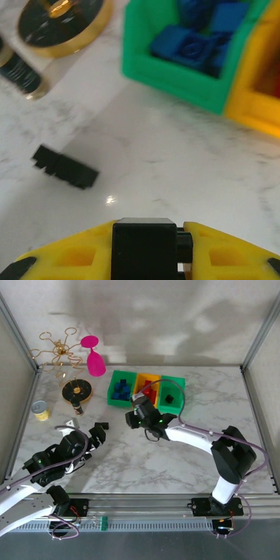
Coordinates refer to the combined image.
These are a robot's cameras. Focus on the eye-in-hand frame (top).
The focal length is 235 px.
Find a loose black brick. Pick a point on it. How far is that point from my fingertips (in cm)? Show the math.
Where the fingertips would meet: at (153, 234), depth: about 9.3 cm
Loose black brick: at (65, 168), depth: about 22.8 cm
Forward = object depth - fingertip depth = 22.8 - 9.3 = 13.5 cm
Right of the fingertips: about -8.4 cm
Down from the fingertips: about -1.3 cm
Distance = sqrt(forward^2 + right^2 + down^2) = sqrt(13.5^2 + (-8.4)^2 + (-1.3)^2) = 16.0 cm
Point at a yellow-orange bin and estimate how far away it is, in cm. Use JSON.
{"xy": [258, 114], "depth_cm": 18.9}
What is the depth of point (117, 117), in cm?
27.2
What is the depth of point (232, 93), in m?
0.193
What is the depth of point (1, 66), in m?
0.259
